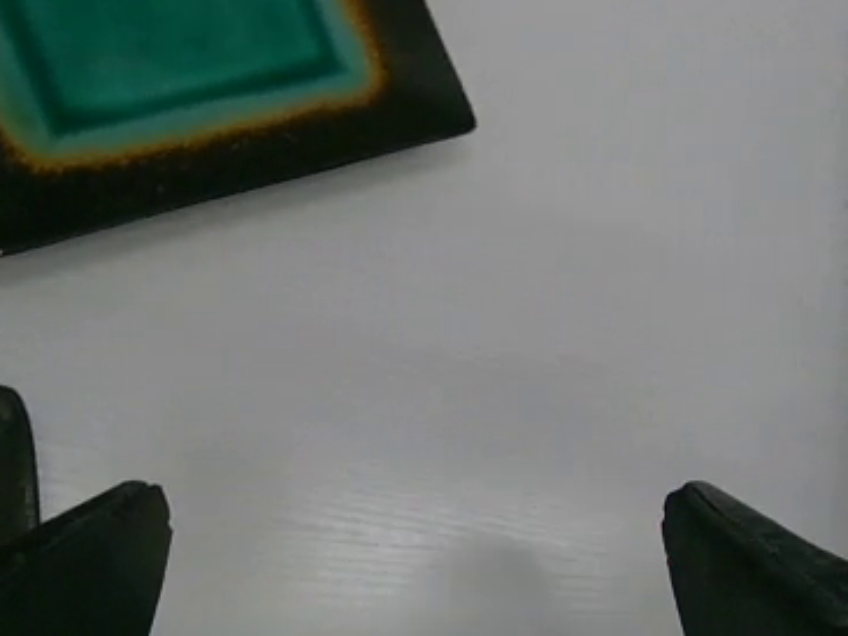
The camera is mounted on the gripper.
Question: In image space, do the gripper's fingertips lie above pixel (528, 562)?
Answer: Yes

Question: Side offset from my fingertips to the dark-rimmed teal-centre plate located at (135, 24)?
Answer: Left 11.3 cm

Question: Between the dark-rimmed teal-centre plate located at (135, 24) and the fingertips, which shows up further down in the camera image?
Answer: The fingertips

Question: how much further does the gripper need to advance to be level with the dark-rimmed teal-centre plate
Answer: 24.5 cm

